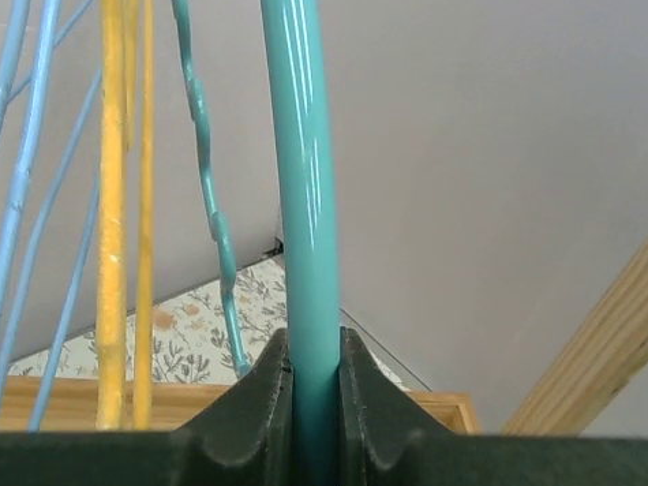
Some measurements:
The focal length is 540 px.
Question: Of the two, the point at (527, 422) and the point at (295, 195), which is closest to the camera?
Answer: the point at (295, 195)

Question: Next: the point at (613, 363) or the point at (161, 376), which is closer to the camera?
Answer: the point at (613, 363)

Question: The point at (613, 363) is how far from the point at (295, 195) in meters? Roughly is fine.
Answer: 0.31 meters

